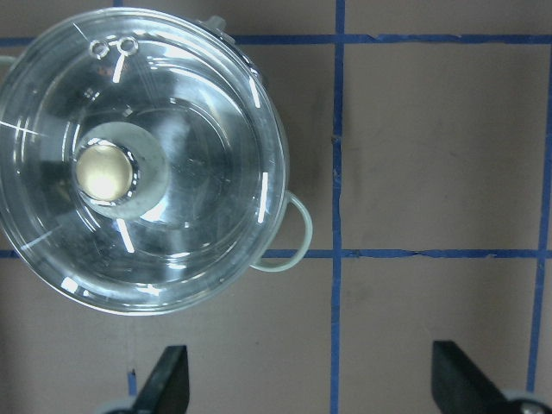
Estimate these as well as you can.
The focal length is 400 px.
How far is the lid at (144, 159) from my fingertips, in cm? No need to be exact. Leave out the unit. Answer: 18
